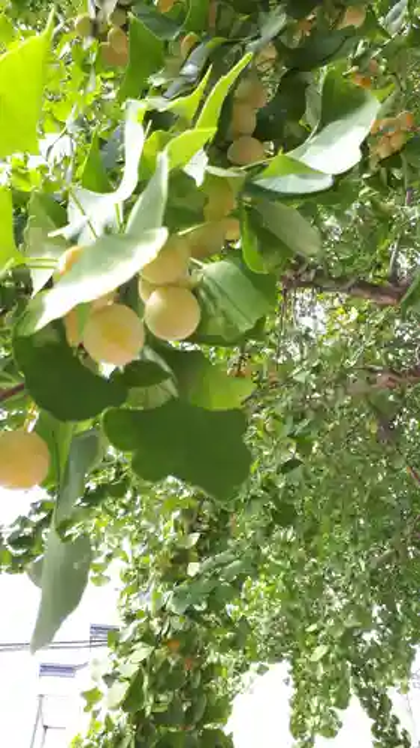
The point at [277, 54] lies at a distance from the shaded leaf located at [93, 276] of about 37.9 centimeters.
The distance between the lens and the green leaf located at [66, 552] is 58.0 centimeters.
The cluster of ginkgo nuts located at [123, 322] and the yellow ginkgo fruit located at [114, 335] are 0.8 centimeters apart.
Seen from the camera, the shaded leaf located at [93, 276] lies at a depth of 43.7 centimeters.
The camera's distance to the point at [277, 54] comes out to 76.6 centimeters.
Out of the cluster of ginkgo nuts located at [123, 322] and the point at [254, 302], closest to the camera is the cluster of ginkgo nuts located at [123, 322].
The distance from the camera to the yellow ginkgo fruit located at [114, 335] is 49.7 centimeters.
